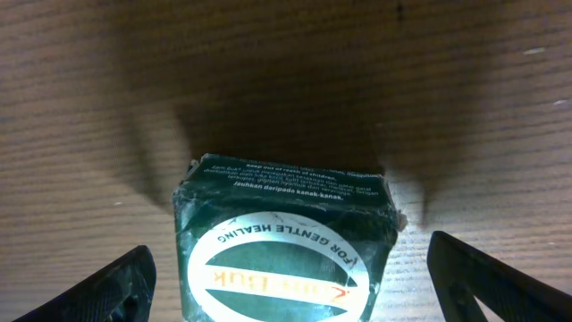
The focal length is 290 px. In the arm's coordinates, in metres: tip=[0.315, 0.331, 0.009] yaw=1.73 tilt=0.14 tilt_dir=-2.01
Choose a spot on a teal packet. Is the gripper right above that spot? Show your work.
Teal packet: pixel (287, 227)
Where the gripper would land: (282, 266)
Error right in the picture ~ 0.001 m
Error up in the picture ~ 0.020 m
Picture right, in the arm's axes = (cos(yaw), sin(yaw)) = (cos(1.73), sin(1.73)) = (-0.159, 0.987)
Picture up, in the arm's axes = (-sin(yaw), cos(yaw)) = (-0.987, -0.159)
Move = error right * picture right + error up * picture up = 0.001 * (-0.159, 0.987) + 0.020 * (-0.987, -0.159) = (-0.020, -0.002) m
Target = tip + move = (0.315, 0.331) + (-0.020, -0.002) = (0.295, 0.329) m
Length of the move = sqrt((-0.020)**2 + (-0.002)**2) = 0.02010 m
Lined up (within 0.02 m)? 0.02010 >= 0.02, so no
